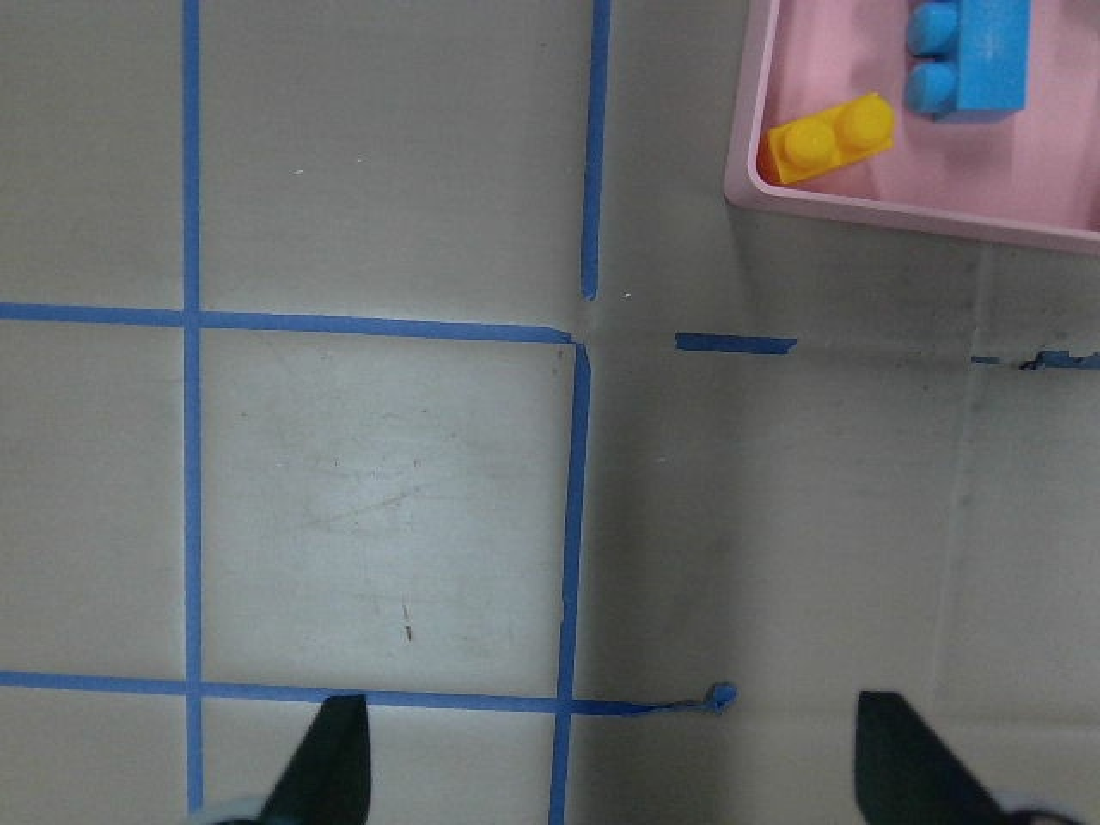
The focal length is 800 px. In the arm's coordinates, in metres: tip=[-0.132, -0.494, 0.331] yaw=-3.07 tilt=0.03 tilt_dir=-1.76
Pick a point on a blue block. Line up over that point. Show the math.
Blue block: at (971, 81)
Going straight down, the gripper lands at: (574, 463)
Offset right in the picture ≈ 0.219 m
Offset up in the picture ≈ 0.213 m
Picture right, in the arm's axes = (cos(yaw), sin(yaw)) = (cos(-3.07), sin(-3.07)) = (-0.997, -0.072)
Picture up, in the arm's axes = (-sin(yaw), cos(yaw)) = (0.072, -0.997)
Move = offset right · picture right + offset up · picture up = 0.219 · (-0.997, -0.072) + 0.213 · (0.072, -0.997) = (-0.203, -0.228) m
Goal = tip + move = (-0.132, -0.494) + (-0.203, -0.228) = (-0.335, -0.722) m
Length of the move = √((-0.203)² + (-0.228)²) = 0.305 m
Lined up already (within 0.02 m)? 0.305 ≥ 0.02, so no
